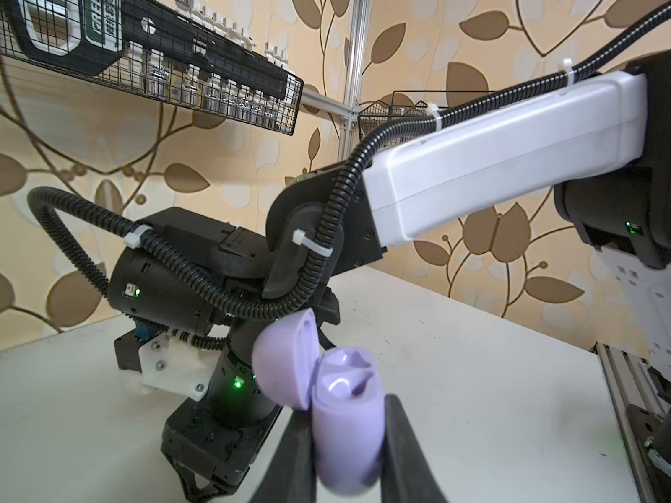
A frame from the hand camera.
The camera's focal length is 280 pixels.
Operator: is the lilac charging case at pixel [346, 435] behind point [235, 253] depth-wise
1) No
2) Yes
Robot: 1
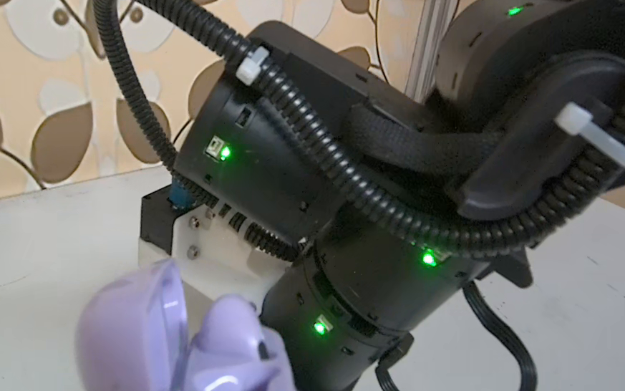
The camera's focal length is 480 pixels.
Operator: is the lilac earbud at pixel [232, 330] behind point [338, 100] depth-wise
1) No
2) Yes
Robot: 1
